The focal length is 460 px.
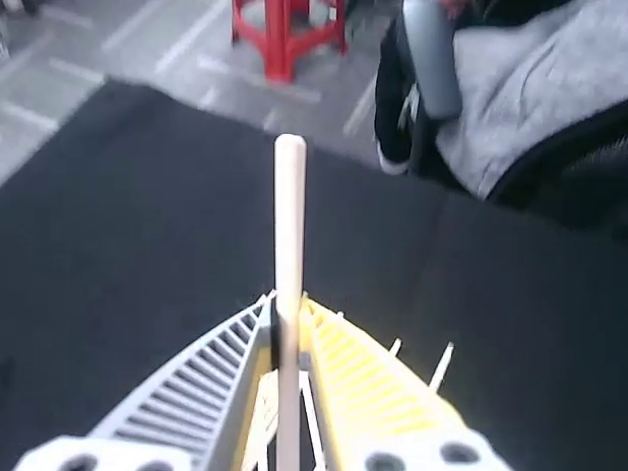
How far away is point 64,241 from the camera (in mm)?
411

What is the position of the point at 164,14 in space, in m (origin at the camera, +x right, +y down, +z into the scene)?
(-0.557, -0.821, 1.696)

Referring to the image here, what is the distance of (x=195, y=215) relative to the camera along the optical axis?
428 millimetres

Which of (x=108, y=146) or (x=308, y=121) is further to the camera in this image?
(x=308, y=121)

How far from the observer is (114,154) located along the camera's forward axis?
1.511ft

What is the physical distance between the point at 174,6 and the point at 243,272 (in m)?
1.66

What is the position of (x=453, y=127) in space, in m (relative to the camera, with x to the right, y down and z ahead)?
(0.203, -0.158, 0.678)

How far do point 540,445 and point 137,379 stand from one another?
299 mm

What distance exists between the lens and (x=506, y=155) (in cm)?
59.6

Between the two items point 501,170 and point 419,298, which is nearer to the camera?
point 419,298

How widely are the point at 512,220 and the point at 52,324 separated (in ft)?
1.34

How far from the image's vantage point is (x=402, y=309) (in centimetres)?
38.5

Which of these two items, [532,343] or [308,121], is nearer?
[532,343]

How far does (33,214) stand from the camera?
42.4cm

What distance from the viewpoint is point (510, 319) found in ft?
1.26

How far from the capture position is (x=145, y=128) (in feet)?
1.57

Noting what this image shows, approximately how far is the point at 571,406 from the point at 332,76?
1.34m

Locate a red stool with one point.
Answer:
[290,24]
